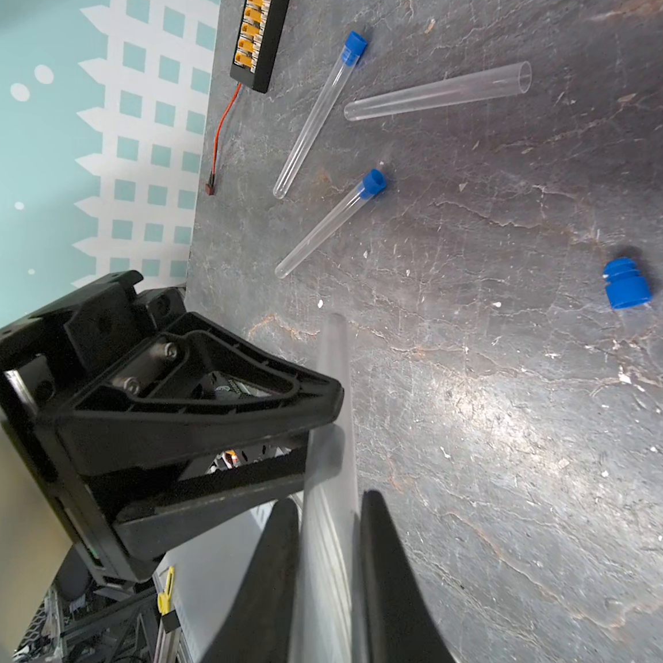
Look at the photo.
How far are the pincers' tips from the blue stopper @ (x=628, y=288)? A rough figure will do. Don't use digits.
One hundred seventy-three millimetres.

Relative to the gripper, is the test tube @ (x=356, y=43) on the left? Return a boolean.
False

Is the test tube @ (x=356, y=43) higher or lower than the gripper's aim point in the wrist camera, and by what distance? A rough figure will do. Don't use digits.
Up by one hundred twenty-seven millimetres.

